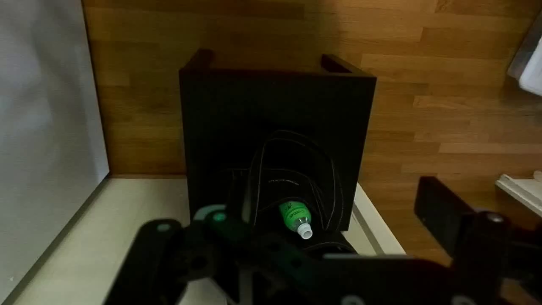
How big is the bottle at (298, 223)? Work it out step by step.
True size: about 9.8 cm
Opposite edges: (290, 201), (305, 239)
Size in the image = sqrt((305 - 290)^2 + (239 - 201)^2) = 41 px
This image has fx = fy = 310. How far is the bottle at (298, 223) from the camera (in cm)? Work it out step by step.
Distance = focal length * true size / size in the image = 310 * 9.8 / 41 = 74.1 cm
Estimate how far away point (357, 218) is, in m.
1.19
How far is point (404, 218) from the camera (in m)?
1.66
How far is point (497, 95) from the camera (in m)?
1.41
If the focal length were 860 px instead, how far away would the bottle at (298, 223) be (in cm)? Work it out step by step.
Distance = focal length * true size / size in the image = 860 * 9.8 / 41 = 205.6 cm
